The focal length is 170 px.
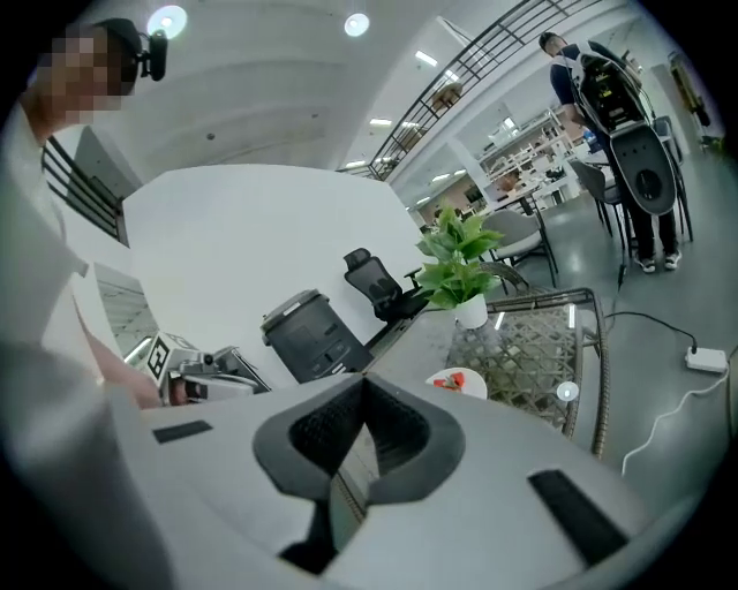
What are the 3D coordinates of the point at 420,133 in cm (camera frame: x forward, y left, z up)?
(361.4, -137.9, 426.3)

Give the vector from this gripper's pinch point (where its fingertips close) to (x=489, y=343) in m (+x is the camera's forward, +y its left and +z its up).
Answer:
(0.268, -0.308, -0.078)

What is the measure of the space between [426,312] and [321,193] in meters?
2.344

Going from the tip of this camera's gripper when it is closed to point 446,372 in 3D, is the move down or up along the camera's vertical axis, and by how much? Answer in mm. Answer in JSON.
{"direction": "down", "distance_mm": 133}

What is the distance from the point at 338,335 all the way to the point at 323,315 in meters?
0.201

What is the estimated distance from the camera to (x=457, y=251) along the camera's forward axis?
0.363 metres

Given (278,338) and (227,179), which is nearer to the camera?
(278,338)

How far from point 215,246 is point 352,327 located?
1.791m

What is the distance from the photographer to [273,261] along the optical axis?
175.5cm

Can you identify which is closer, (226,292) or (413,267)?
(226,292)

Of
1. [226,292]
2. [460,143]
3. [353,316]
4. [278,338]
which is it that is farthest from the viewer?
[460,143]

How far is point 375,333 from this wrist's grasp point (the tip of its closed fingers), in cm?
213.0

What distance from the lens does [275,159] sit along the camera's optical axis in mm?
4060

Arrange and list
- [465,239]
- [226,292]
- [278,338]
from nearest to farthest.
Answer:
[465,239] → [278,338] → [226,292]

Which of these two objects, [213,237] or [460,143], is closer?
[213,237]

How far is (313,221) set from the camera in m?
2.097

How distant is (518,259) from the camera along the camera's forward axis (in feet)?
5.777

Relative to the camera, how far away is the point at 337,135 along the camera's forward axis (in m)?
4.018

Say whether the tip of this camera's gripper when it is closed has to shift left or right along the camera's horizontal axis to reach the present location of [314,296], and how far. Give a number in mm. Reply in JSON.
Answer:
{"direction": "left", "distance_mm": 417}

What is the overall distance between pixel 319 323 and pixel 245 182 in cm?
209.0

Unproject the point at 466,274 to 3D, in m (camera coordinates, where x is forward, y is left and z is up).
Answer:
(0.405, -0.246, 0.042)

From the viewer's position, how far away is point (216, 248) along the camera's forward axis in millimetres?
1454

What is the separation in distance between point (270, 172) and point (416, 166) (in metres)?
3.749

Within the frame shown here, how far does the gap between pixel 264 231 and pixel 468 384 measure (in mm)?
2205

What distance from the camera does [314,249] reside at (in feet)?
6.647

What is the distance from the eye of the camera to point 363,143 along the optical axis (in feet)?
14.630

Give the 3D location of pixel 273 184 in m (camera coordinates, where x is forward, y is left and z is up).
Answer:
(1.934, 1.263, 1.419)
